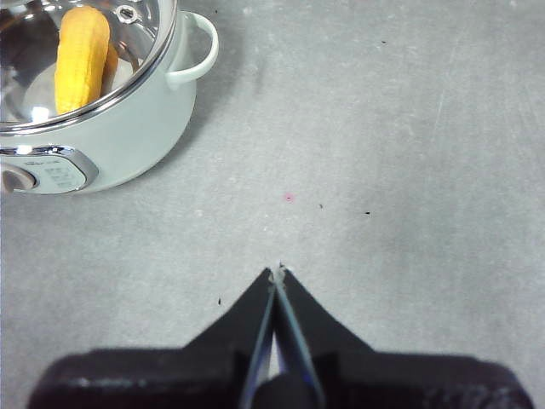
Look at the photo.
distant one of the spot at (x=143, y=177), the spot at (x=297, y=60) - The spot at (x=297, y=60).
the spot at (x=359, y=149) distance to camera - 0.46 m.
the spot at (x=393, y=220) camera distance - 0.43 m.
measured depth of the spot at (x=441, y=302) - 0.40 m.
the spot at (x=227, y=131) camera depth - 0.45 m.
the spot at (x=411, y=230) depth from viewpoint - 0.43 m.
